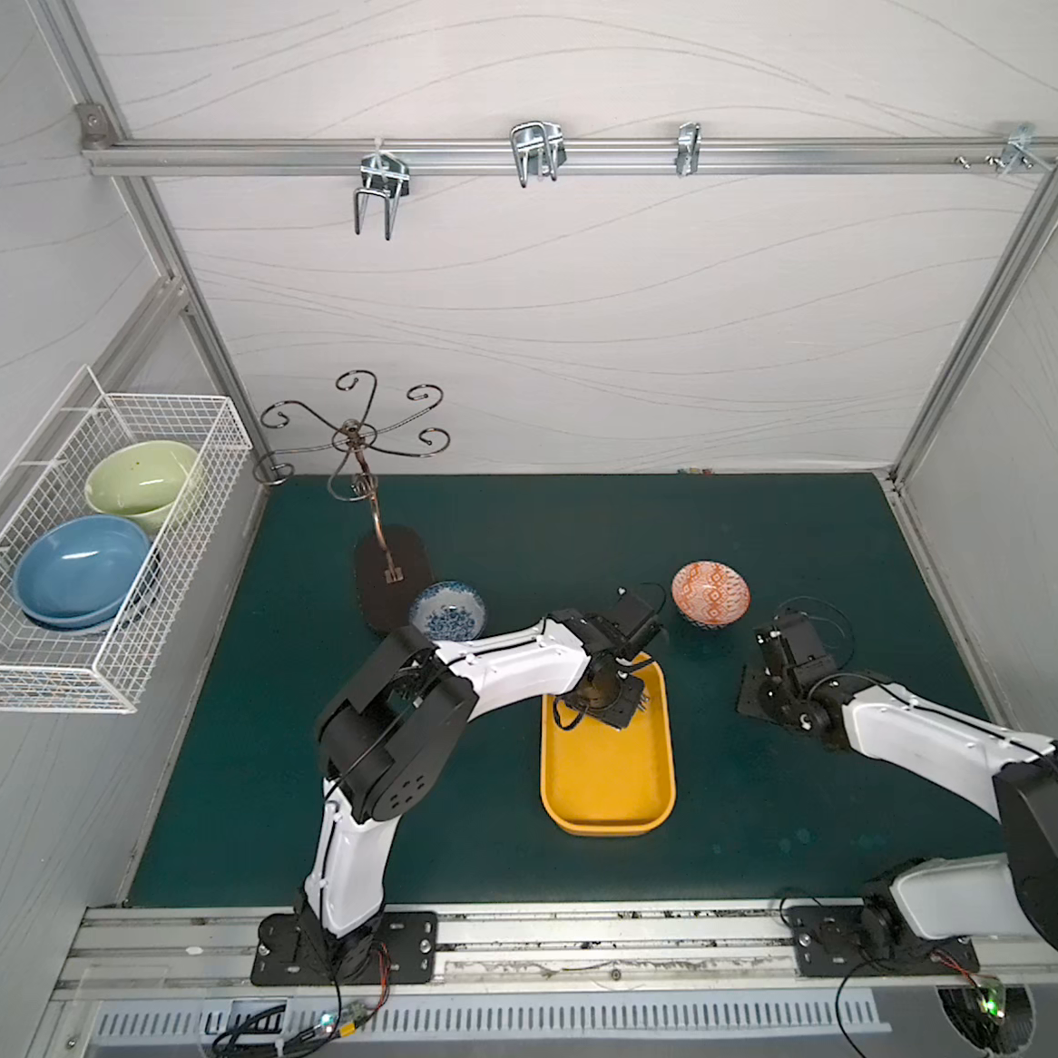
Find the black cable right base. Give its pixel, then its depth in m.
(850, 963), 0.741 m
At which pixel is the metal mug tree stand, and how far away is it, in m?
(357, 439), 0.839 m
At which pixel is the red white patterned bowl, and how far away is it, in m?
(710, 592), 1.059 m
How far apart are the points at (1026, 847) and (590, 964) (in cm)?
49.0
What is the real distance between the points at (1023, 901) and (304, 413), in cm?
87.7
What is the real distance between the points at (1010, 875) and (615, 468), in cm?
89.2
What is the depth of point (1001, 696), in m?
1.012
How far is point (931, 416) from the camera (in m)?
1.151
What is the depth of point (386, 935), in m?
0.756
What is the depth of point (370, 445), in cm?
82.9
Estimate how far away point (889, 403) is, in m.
1.165
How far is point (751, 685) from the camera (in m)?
0.841
